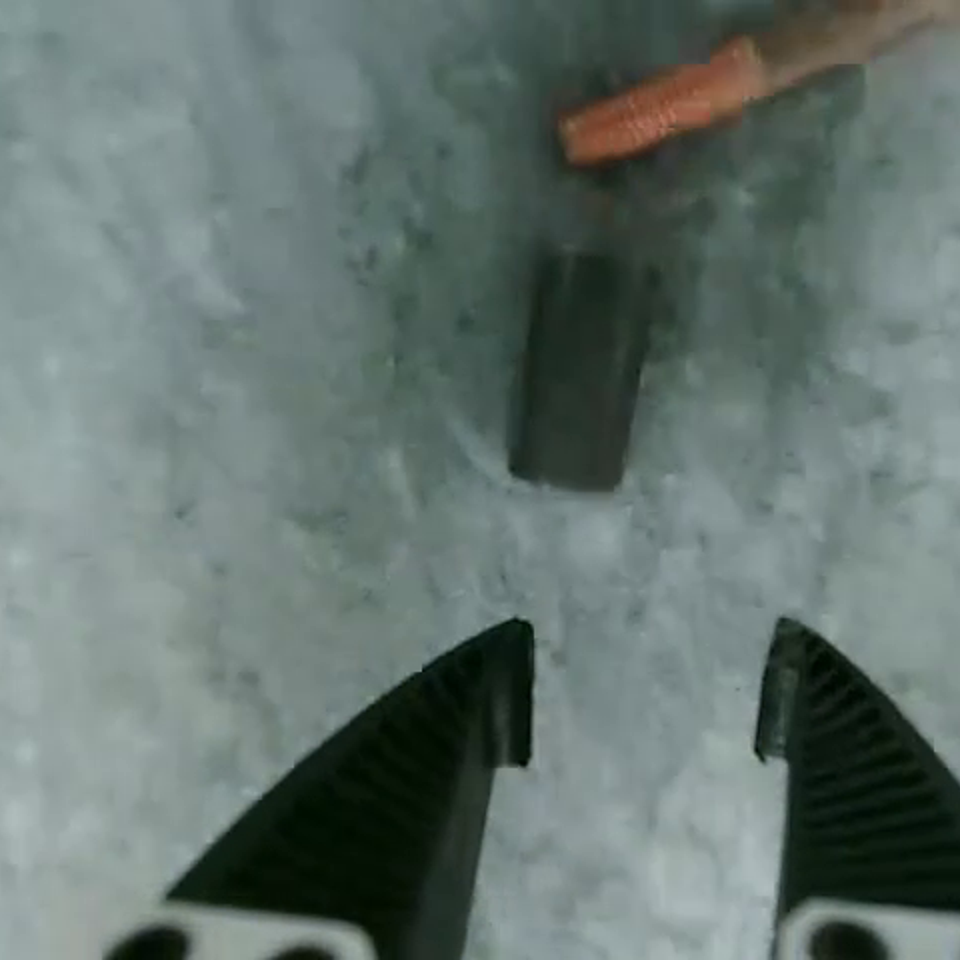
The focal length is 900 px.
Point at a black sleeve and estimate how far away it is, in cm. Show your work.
Location: (583, 367)
Edge pixels: (561, 486), (601, 250)
Span in pixels = √((601 - 561)² + (486 - 250)²) = 239 px
Physical span ≈ 3.5 cm
Depth = focal length × physical span / span in pixels = 900 × 3.5 / 239 = 13.2 cm
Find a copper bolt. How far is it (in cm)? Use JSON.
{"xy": [725, 83], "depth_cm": 12.8}
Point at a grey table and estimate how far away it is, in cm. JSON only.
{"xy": [183, 399], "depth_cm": 14.1}
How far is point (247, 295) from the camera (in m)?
0.138
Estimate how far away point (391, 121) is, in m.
0.134
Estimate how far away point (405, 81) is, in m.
0.133
